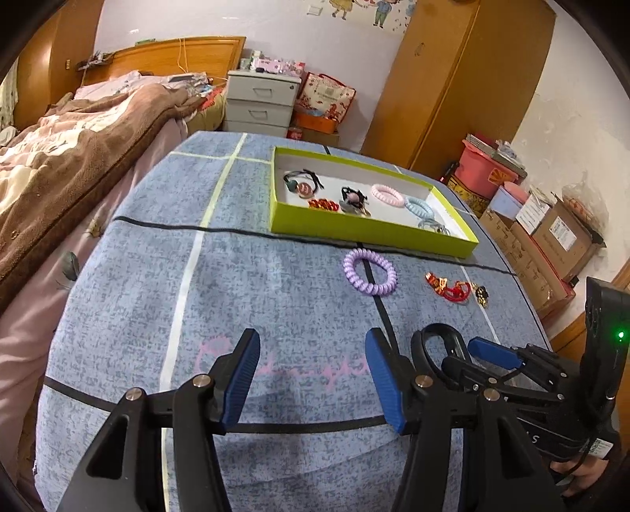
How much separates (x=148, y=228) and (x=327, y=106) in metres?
1.586

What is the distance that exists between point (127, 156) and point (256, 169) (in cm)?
40.5

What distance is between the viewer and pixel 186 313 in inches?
5.77

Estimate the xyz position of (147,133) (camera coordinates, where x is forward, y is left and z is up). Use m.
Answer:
(0.461, 0.439, 0.370)

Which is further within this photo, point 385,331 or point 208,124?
point 208,124

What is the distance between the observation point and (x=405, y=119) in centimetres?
106.6

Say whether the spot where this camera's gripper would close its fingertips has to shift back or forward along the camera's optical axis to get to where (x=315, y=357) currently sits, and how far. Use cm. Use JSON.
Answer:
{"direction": "forward", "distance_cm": 2.2}

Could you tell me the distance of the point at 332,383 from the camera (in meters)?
0.141

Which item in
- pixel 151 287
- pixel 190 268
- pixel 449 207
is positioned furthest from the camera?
pixel 449 207

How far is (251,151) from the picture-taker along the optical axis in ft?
1.103

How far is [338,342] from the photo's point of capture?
164 mm

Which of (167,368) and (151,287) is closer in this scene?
(167,368)

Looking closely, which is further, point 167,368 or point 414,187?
point 414,187

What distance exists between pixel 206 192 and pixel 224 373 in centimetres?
21.8

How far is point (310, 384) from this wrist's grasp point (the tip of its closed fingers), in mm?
36

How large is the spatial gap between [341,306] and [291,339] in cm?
5.0

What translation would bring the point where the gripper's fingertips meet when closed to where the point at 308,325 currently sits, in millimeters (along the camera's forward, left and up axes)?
(38, 2, -3)

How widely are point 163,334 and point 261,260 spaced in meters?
0.098

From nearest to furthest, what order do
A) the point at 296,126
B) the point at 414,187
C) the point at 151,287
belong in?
the point at 151,287, the point at 414,187, the point at 296,126

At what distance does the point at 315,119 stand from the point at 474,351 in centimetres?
159.3

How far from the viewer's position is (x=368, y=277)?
0.218 meters

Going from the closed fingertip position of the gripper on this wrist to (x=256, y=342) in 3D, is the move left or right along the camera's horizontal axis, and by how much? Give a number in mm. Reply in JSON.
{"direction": "left", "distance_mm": 26}

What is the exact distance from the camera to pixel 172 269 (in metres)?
0.163

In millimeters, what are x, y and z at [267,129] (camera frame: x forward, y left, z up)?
(1190, 246, 800)

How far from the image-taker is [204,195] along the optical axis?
0.234 m

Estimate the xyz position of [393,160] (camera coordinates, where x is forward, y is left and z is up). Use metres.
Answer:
(1.196, -0.460, 0.619)

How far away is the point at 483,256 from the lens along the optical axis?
31.6 centimetres
